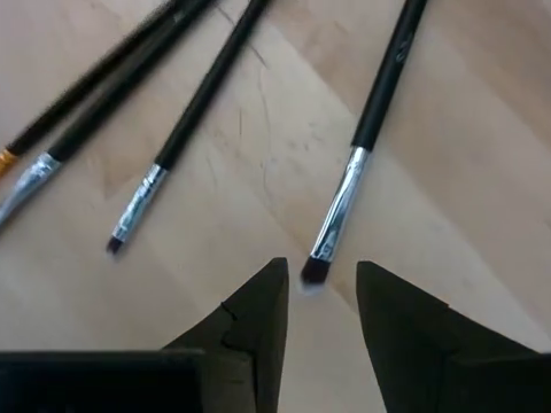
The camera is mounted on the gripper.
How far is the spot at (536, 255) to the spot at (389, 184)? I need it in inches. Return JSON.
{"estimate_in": 2.4}
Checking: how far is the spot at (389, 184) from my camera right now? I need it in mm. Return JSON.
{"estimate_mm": 138}
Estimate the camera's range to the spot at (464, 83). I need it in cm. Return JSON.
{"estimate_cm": 13.8}
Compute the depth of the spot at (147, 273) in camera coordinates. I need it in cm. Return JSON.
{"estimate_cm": 14.2}
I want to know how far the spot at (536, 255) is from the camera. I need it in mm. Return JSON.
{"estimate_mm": 133}
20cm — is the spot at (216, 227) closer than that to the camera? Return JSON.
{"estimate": true}
